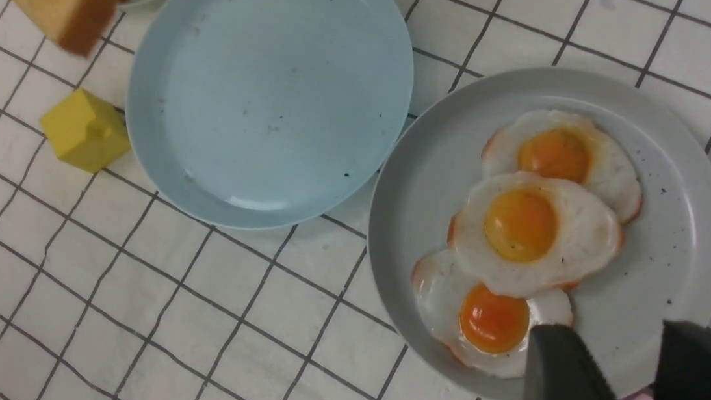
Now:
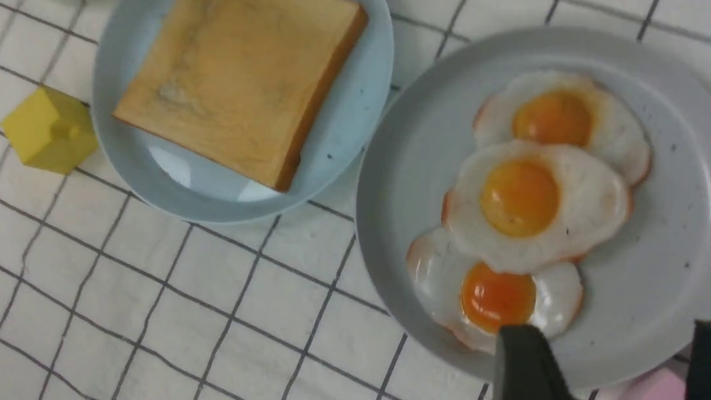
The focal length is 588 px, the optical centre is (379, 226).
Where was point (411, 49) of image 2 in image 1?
[429, 80]
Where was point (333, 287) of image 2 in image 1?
[340, 299]
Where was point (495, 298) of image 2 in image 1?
[491, 319]
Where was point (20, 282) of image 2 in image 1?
[39, 272]
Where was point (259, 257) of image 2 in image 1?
[273, 265]
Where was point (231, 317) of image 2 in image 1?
[240, 320]
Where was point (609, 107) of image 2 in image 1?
[606, 148]
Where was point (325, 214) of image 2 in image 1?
[338, 229]
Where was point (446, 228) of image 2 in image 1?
[452, 249]
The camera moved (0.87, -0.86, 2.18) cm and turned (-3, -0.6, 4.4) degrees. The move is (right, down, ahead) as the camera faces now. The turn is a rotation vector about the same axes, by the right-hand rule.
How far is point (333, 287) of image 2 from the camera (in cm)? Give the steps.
Match in image 1: (340, 299)
Lens distortion: small
With the camera's turn undone = (340, 299) rotated by (3, 0.6, -4.4) degrees = (351, 270)
Shift in x = 351 − 333 = 18 px
Pixels from centre = 351 − 379 = -28 px
Depth = (focal length × move right − pixels from centre × move ahead) ÷ shift = (588 × 0.87 − (-28) × 2.18) ÷ 18 = (511.56 − (-61.04)) ÷ 18 = 572.6 ÷ 18 = 31.8 cm
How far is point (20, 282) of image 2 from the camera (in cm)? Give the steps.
Match in image 1: (39, 272)
Lens distortion: small
With the camera's turn undone = (39, 272) rotated by (3, 0.6, -4.4) degrees = (52, 266)
Shift in x = 52 − 20 = 32 px
Pixels from centre = 52 − 379 = -327 px
Depth = (focal length × move right − pixels from centre × move ahead) ÷ shift = (588 × 0.87 − (-327) × 2.18) ÷ 32 = (511.56 − (-712.86)) ÷ 32 = 1224.42 ÷ 32 = 38.3 cm
